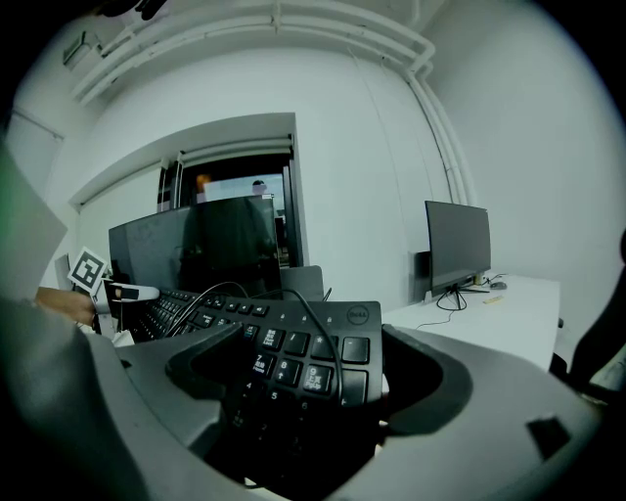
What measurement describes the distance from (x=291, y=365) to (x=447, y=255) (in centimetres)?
70.4

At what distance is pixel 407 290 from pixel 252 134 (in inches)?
47.31

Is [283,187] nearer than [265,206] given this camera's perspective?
No

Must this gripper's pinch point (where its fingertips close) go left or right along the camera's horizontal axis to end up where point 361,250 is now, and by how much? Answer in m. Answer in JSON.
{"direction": "right", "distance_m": 0.223}

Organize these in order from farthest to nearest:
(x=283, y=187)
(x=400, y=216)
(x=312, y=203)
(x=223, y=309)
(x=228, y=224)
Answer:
1. (x=283, y=187)
2. (x=400, y=216)
3. (x=312, y=203)
4. (x=228, y=224)
5. (x=223, y=309)

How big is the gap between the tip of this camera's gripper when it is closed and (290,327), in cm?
1.2

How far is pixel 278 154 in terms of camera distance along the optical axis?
761mm

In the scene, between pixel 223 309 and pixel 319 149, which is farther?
pixel 319 149

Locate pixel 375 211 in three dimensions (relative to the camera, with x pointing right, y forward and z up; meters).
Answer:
(0.293, 0.654, 0.195)

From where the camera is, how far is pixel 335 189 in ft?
2.01

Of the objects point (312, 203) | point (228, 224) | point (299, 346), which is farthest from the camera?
point (312, 203)

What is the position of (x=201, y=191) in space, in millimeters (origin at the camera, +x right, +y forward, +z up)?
(-691, 758, 387)

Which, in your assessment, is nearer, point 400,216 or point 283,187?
point 400,216

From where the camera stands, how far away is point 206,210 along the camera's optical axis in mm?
319

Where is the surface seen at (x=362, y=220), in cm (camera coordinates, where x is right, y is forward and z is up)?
(22.3, 64.0, 14.7)

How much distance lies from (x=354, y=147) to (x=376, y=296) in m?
0.74

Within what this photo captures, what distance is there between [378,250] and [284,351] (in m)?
0.66

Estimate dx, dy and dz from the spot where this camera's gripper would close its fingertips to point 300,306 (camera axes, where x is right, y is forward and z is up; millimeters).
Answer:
(-2, 1, 13)

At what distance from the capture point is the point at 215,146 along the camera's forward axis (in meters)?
0.66

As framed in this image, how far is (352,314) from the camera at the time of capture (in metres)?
0.10

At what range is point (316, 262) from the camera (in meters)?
0.59

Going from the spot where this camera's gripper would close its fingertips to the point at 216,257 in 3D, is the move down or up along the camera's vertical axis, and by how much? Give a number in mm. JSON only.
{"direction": "up", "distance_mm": 42}

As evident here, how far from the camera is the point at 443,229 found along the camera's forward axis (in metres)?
0.48

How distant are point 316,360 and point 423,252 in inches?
27.78

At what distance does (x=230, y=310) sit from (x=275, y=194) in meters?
0.87

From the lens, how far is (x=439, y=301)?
56.3cm

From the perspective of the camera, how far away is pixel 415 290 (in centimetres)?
58.6
